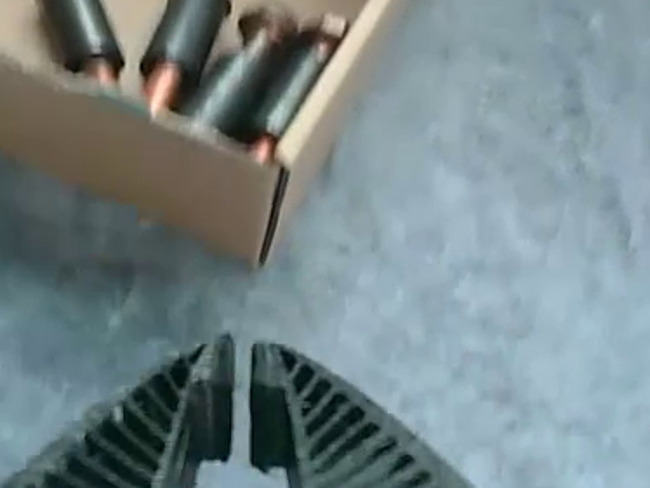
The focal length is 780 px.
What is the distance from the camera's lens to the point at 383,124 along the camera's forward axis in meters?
0.245

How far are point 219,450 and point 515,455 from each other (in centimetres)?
10.3

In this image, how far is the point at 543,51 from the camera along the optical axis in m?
0.278

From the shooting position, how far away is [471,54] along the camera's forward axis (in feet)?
0.886

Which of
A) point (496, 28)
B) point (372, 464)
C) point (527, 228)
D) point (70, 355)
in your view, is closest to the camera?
point (372, 464)

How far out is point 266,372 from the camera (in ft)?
0.379

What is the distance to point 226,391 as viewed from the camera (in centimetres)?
11.4

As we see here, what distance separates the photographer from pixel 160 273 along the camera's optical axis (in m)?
0.204

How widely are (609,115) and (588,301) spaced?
7.5 cm

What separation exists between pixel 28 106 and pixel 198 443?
0.110 m

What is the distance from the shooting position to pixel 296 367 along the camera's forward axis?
116mm

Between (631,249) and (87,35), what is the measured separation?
0.563 ft

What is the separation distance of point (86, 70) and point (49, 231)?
0.051 metres

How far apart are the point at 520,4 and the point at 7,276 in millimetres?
203

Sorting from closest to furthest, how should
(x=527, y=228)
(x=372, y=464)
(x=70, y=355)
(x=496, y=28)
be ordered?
(x=372, y=464), (x=70, y=355), (x=527, y=228), (x=496, y=28)

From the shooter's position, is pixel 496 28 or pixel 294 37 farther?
pixel 496 28

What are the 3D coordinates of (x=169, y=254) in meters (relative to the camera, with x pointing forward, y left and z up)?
(0.208, 0.042, -0.003)

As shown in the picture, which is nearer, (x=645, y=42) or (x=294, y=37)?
(x=294, y=37)

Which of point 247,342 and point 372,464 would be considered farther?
point 247,342

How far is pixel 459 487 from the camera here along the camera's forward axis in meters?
0.092

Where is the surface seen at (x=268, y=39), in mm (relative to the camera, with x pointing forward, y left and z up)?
(237, 17, 63)

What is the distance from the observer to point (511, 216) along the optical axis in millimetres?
235

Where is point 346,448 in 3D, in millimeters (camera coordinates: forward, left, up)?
(102, -3, -26)
